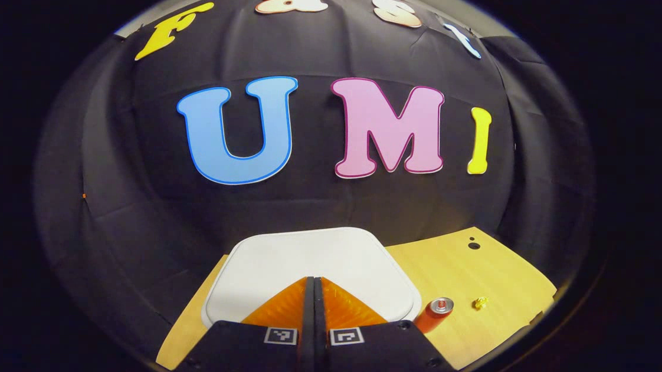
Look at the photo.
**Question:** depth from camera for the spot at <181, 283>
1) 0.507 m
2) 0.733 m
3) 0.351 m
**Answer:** 1)

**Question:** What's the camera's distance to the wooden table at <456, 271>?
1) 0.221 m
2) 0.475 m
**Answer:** 2)

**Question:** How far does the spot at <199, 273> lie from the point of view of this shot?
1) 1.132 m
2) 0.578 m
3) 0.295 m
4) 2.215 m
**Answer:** 2)

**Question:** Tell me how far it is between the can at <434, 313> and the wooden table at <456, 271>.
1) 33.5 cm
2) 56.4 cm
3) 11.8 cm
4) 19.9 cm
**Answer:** 1)

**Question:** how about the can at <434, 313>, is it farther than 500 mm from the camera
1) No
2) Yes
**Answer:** 1)

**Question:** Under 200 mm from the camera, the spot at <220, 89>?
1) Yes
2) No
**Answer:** 2)

